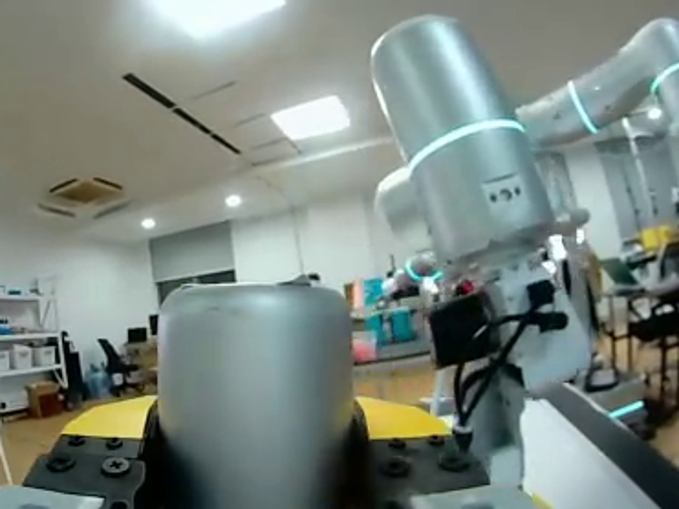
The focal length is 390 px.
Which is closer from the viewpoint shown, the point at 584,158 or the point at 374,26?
the point at 374,26

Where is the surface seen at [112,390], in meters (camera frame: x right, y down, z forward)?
(-3.103, 2.003, 4.553)

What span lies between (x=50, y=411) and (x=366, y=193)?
4.949 meters

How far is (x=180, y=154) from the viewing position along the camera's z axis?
3.398 meters

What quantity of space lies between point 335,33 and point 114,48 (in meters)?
1.419

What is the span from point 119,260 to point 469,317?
623.5 cm

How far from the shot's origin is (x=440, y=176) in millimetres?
249

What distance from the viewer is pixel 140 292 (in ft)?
18.598

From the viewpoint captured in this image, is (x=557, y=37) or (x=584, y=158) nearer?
(x=557, y=37)

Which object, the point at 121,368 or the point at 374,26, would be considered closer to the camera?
the point at 374,26

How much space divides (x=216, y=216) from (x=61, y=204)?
2.249 metres

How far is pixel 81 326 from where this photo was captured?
4.493 metres

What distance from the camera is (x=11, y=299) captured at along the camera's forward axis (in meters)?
3.538

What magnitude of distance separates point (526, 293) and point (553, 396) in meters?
0.566

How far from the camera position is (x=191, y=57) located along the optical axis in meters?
2.135

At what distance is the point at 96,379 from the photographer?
4324mm

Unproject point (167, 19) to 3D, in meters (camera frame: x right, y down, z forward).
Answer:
(-0.911, -1.333, 1.727)

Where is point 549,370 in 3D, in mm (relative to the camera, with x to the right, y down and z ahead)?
(135, 72, 211)

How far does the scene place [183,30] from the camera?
1.864 meters

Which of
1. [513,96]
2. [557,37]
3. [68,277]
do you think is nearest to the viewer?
[557,37]

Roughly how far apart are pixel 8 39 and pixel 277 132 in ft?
8.115

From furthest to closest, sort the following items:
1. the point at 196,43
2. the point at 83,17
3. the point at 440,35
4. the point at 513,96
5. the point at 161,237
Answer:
1. the point at 161,237
2. the point at 513,96
3. the point at 196,43
4. the point at 83,17
5. the point at 440,35

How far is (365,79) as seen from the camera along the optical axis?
2.859 meters
